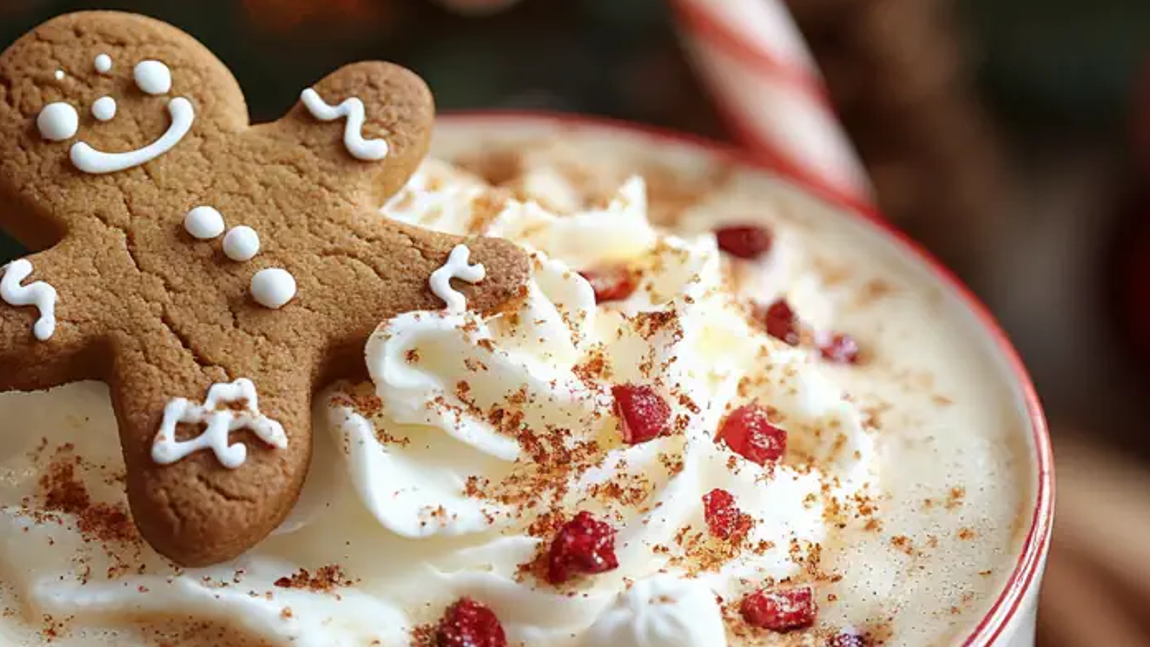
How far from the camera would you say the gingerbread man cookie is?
11 inches
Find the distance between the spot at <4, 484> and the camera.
11 inches
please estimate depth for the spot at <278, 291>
11 inches
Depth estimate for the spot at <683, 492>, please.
11 inches
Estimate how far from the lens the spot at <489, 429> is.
11 inches
